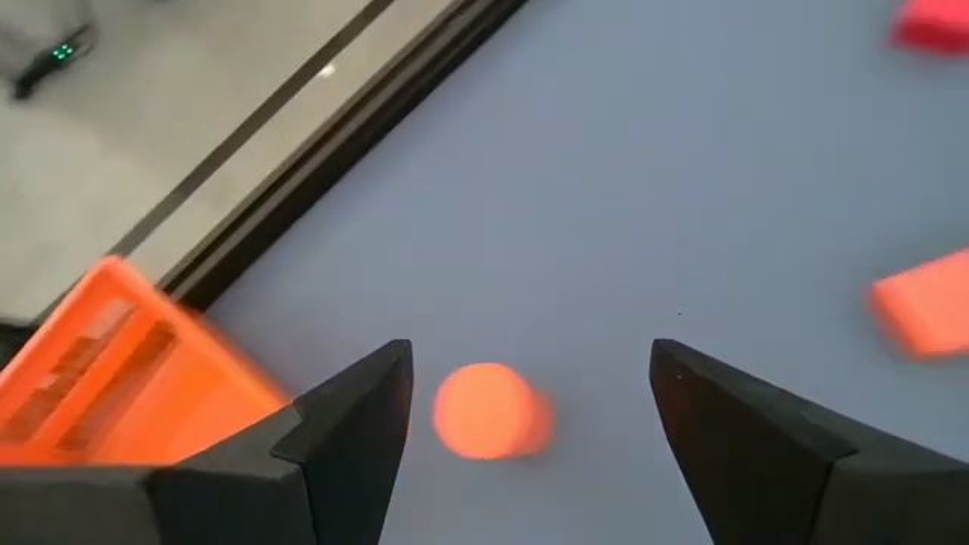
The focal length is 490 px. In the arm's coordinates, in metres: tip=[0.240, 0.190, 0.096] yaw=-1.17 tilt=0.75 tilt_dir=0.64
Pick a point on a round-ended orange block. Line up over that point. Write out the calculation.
Round-ended orange block: at (492, 411)
Spot straight below the gripper: (568, 411)
Gap right in the image ≈ -0.018 m
Gap up in the image ≈ -0.005 m
Image right, in the arm's axes = (cos(yaw), sin(yaw)) = (cos(-1.17), sin(-1.17)) = (0.390, -0.921)
Image up, in the arm's axes = (-sin(yaw), cos(yaw)) = (0.921, 0.390)
Move = gap right × image right + gap up × image up = -0.018 × (0.390, -0.921) + (-0.005) × (0.921, 0.390) = (-0.012, 0.015) m
Goal = tip + move = (0.240, 0.190) + (-0.012, 0.015) = (0.228, 0.205) m
Length of the move = √((-0.012)² + 0.015²) = 0.019 m
Lined up to begin with (within 0.02 m)? 0.019 < 0.02, so yes
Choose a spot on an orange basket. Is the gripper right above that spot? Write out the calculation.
Orange basket: at (129, 388)
Spot straight below the gripper: (568, 411)
Gap right in the image ≈ -0.217 m
Gap up in the image ≈ 0.015 m
Image right, in the arm's axes = (cos(yaw), sin(yaw)) = (cos(-1.17), sin(-1.17)) = (0.390, -0.921)
Image up, in the arm's axes = (-sin(yaw), cos(yaw)) = (0.921, 0.390)
Move = gap right × image right + gap up × image up = -0.217 × (0.390, -0.921) + 0.015 × (0.921, 0.390) = (-0.071, 0.206) m
Goal = tip + move = (0.240, 0.190) + (-0.071, 0.206) = (0.169, 0.396) m
Length of the move = √((-0.071)² + 0.206²) = 0.218 m
Lined up (within 0.02 m)? 0.218 ≥ 0.02, so no
